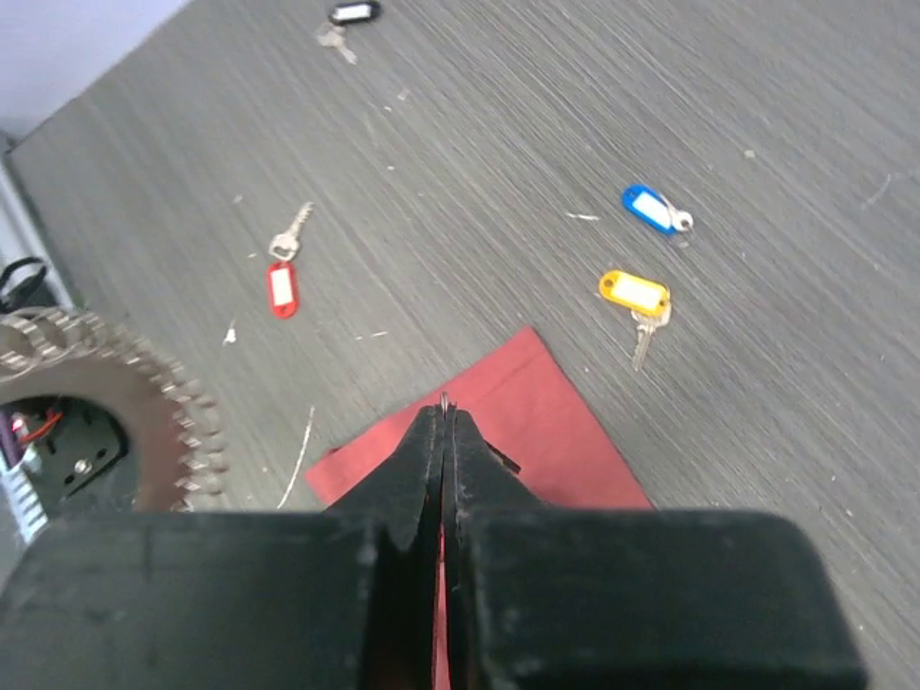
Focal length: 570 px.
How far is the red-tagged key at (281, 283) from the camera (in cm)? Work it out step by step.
Physical size ≈ 4.7 cm
Opposite edges: (279, 262), (286, 317)
Apparent size = √((286 − 279)² + (317 − 262)²) = 55 px
Depth = focal length × physical size ÷ apparent size = 570 × 4.7 ÷ 55 = 48.7 cm
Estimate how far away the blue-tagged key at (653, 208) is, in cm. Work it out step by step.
Physical size ≈ 5.1 cm
Opposite edges: (627, 190), (686, 231)
Apparent size = √((686 − 627)² + (231 − 190)²) = 72 px
Depth = focal length × physical size ÷ apparent size = 570 × 5.1 ÷ 72 = 40.4 cm
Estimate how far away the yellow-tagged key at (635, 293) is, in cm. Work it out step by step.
Physical size ≈ 4.9 cm
Opposite edges: (599, 281), (667, 304)
Apparent size = √((667 − 599)² + (304 − 281)²) = 72 px
Depth = focal length × physical size ÷ apparent size = 570 × 4.9 ÷ 72 = 38.8 cm
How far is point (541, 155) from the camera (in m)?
0.431
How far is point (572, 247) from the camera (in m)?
0.411
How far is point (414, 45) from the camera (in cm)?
47.7
